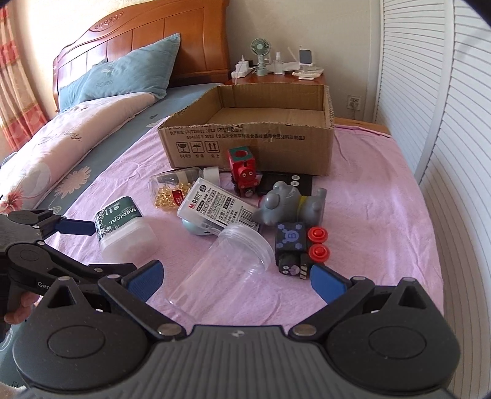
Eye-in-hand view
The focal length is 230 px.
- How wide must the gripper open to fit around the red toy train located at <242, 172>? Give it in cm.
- 3.3cm.
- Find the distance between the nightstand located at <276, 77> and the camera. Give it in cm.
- 99.2cm.
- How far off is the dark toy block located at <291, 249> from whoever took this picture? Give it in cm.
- 19.9cm.
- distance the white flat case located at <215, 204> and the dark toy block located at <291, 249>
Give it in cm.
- 9.3cm.
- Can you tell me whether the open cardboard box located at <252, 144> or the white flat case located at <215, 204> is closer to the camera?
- The white flat case.
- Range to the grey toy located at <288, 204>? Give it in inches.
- 8.9in.
